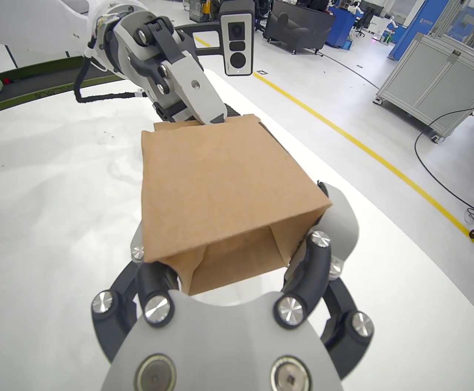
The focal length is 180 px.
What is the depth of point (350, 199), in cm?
31.1
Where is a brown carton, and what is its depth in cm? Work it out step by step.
Pixel: (229, 207)
Endpoints: (142, 211), (325, 196)
Span in the image = sqrt((325 - 142)**2 + (211 - 196)**2) = 184 px
True span ~ 8.0 cm
Depth = focal length * true span / span in the image = 180 * 8.0 / 184 = 7.8 cm
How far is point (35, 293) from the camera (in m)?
0.185
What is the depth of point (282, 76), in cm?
234.6
